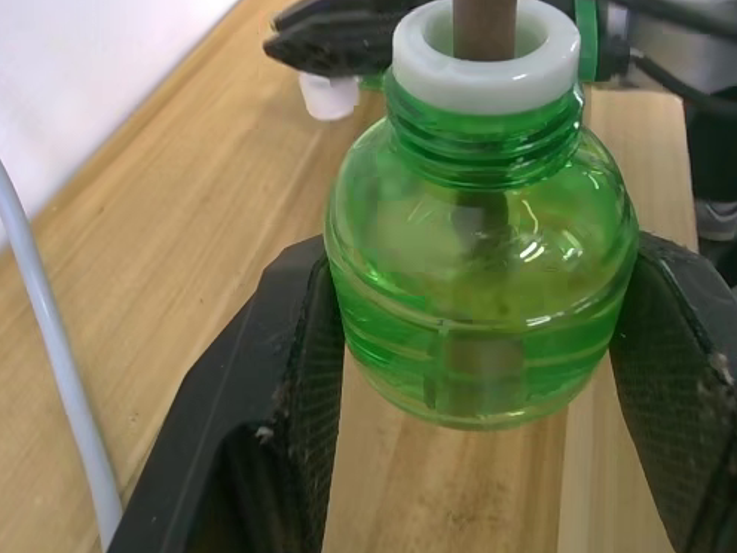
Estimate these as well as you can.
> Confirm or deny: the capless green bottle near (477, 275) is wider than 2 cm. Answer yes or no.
Yes
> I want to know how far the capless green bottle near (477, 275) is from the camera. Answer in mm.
Around 70 mm
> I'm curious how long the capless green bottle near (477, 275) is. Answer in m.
Around 0.059 m
